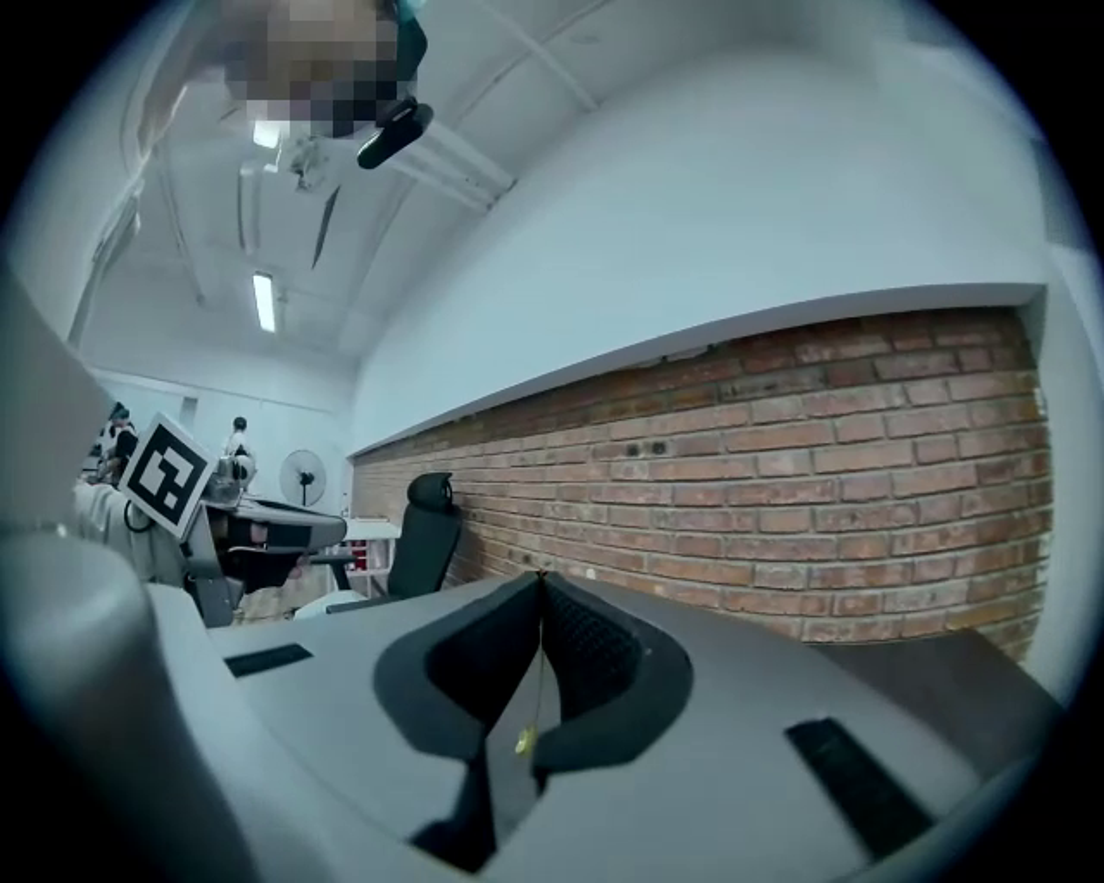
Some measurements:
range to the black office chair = 1.050 meters
